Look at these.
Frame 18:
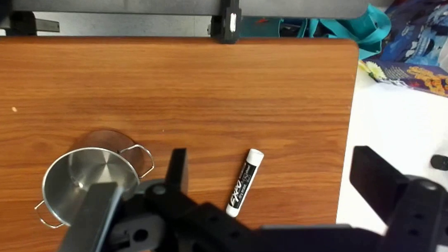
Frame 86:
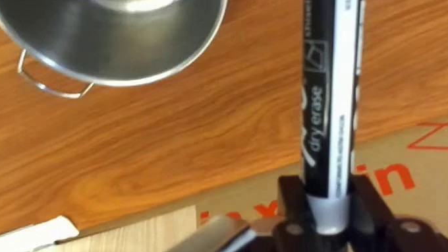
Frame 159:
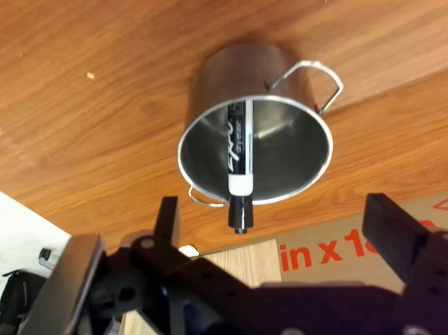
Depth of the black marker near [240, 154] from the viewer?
223 mm
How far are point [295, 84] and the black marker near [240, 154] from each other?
56 mm
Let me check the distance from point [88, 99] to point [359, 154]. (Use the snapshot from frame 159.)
234 mm
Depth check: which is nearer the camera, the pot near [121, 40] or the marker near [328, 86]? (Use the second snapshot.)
The marker
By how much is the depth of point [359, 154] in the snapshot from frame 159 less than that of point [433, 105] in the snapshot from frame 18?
921 mm
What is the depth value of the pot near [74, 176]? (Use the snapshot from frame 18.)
363 mm
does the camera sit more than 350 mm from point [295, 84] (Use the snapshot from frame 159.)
No
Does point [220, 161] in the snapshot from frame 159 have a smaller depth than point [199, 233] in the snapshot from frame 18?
No
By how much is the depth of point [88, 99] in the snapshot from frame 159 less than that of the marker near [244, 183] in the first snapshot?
114 mm
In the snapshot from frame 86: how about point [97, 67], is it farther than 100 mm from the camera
Yes
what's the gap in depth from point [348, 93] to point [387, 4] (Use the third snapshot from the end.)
694 mm
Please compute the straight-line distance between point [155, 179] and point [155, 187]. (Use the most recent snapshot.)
14 mm
